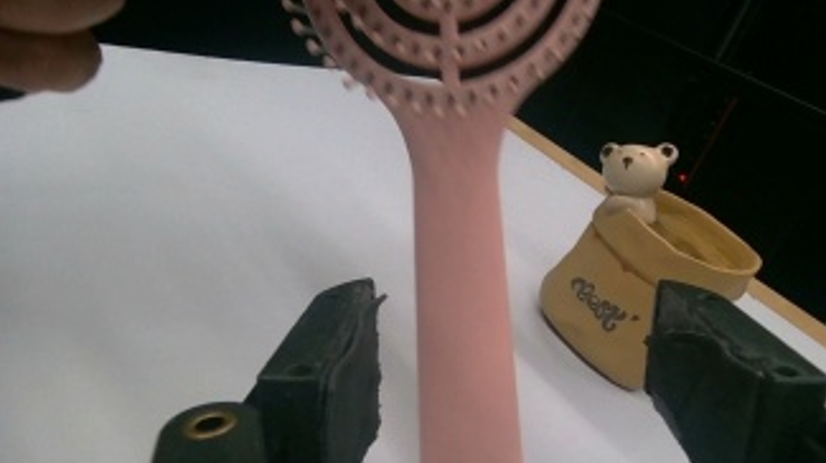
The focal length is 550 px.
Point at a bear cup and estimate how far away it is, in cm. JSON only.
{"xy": [639, 291], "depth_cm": 24.7}
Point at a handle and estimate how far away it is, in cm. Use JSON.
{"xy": [466, 296], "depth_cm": 13.8}
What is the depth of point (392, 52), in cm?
12.3
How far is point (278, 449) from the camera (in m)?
0.070
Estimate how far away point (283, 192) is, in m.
0.316
